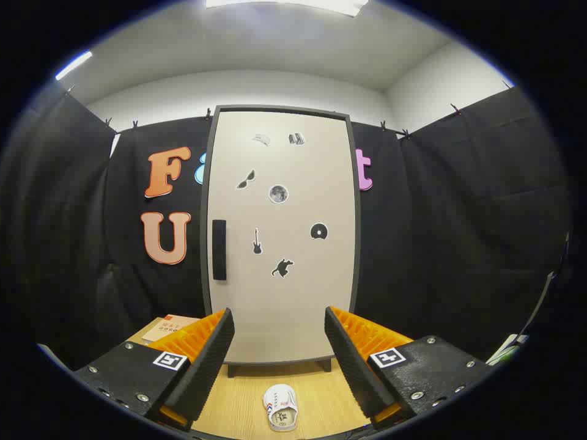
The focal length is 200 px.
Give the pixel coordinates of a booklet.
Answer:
[168, 328]

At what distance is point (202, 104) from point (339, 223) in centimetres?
144.4

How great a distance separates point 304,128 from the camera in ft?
1.53

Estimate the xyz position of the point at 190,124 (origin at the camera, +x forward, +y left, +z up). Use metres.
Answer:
(0.982, 0.617, 0.682)

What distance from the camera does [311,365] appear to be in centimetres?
50.1

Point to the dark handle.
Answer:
(219,250)

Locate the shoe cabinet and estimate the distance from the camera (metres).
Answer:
(281, 238), 0.436 metres

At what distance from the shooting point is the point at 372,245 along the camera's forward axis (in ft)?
3.62

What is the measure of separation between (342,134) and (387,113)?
4.972 feet

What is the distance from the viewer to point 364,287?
1081mm

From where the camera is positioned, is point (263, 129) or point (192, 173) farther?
point (192, 173)

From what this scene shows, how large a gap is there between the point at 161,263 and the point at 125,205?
473mm

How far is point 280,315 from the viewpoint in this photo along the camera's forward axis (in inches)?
16.69

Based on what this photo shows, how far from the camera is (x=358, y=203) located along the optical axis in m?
0.48

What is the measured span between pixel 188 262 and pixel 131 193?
60.7 centimetres

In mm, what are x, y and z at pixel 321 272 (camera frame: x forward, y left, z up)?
(448, -67, -140)

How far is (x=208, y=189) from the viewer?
1.361 feet

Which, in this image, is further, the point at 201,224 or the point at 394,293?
the point at 394,293

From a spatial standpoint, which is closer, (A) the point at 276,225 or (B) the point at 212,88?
(A) the point at 276,225

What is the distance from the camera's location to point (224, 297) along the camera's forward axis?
0.40 m
